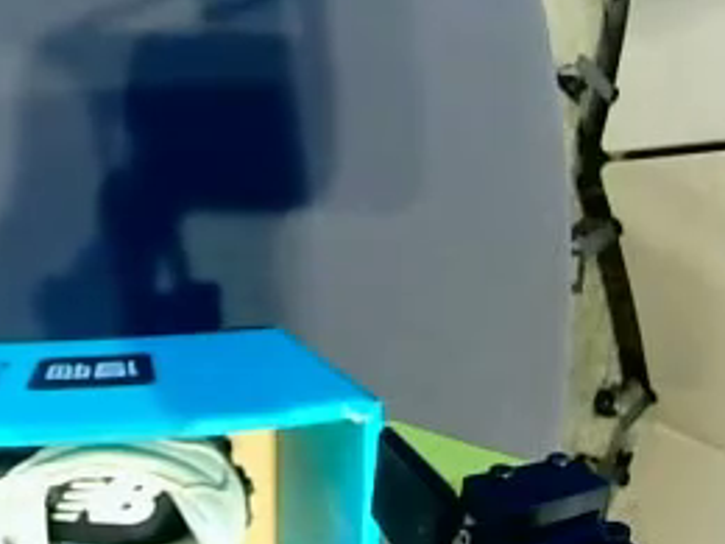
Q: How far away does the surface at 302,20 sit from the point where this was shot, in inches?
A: 13.5 inches
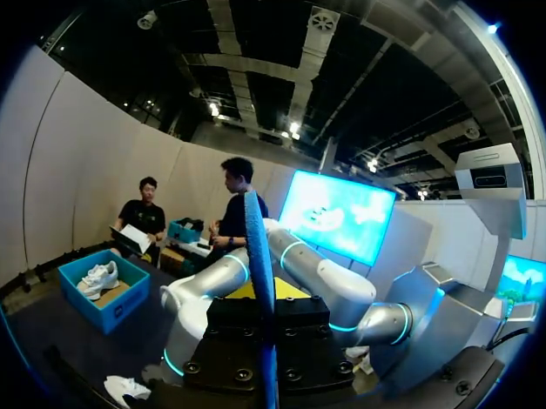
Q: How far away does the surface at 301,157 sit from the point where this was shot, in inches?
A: 272.8 inches
